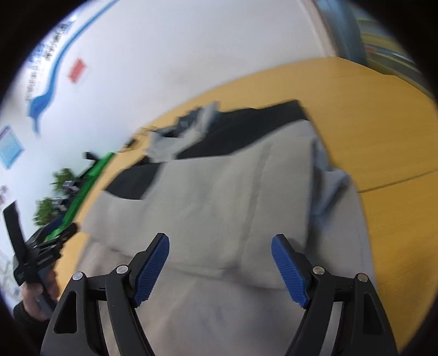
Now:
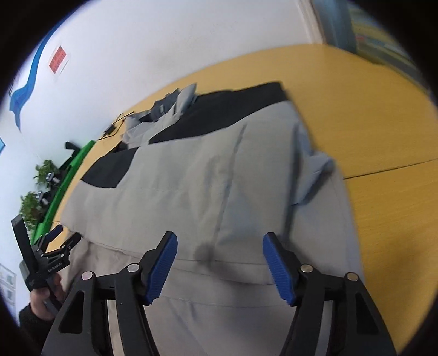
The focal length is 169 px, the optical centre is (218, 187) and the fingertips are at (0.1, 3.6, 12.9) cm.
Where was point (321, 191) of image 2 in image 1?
[338, 205]
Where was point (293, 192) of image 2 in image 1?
[313, 206]
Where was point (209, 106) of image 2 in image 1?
[233, 124]
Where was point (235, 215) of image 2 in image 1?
[261, 228]
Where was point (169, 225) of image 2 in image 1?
[198, 236]
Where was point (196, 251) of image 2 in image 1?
[223, 259]
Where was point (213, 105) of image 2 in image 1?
[237, 124]
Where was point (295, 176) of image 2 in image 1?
[314, 191]
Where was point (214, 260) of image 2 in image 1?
[240, 267]
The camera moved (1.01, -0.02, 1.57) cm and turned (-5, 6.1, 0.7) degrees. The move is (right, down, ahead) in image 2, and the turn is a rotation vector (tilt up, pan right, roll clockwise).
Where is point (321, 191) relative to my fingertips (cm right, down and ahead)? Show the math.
Same point in image 1: (338, 205)
Lens distortion: too large to triangulate
Estimated depth ≈ 13.4 cm
Right of the camera ≈ 9.5 cm
Down from the camera ≈ 0.3 cm
From the fingertips = (right, down, depth) − fingertips = (9.5, 0.3, 13.4) − (0.1, 3.6, 12.9) = (9.4, -3.3, 0.5) cm
Is that point where the fingertips would close? no
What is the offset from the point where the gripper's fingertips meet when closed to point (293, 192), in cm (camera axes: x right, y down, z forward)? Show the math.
Same point in image 1: (313, 206)
Lens distortion: too large to triangulate
Estimated depth ≈ 13.8 cm
Right of the camera ≈ 6.6 cm
Down from the camera ≈ 0.4 cm
From the fingertips = (right, down, depth) − fingertips = (6.6, 0.4, 13.8) − (0.1, 3.6, 12.9) = (6.5, -3.2, 0.9) cm
Is that point where the fingertips would close? no
